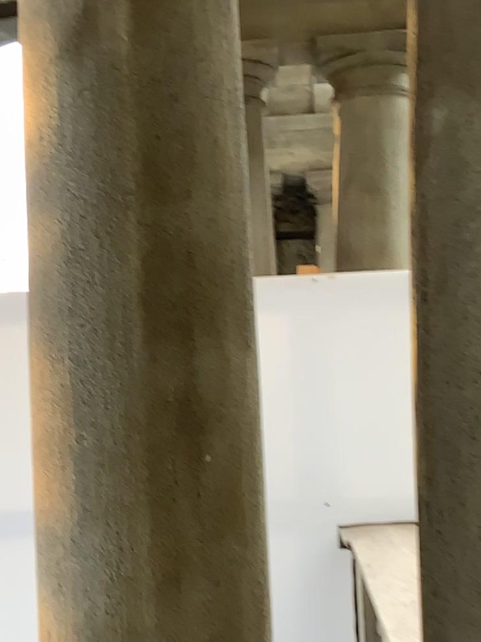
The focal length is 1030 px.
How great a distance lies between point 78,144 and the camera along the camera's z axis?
1.67 m

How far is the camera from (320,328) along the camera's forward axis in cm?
448

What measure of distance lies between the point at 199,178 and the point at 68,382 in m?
0.39

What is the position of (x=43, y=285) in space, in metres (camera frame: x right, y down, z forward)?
(-0.32, -0.06, 1.70)

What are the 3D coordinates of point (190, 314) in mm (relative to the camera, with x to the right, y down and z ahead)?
(-82, -10, 1659)

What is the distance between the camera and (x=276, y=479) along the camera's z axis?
445 cm

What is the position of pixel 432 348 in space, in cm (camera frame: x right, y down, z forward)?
(31, 5, 168)

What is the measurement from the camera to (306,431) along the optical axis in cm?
444

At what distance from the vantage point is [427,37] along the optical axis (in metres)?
1.71

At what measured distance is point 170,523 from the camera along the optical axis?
5.29 ft

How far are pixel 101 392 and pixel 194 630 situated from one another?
41 cm

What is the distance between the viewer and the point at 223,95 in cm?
175

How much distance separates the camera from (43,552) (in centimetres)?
165

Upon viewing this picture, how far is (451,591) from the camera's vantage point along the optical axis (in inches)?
65.6
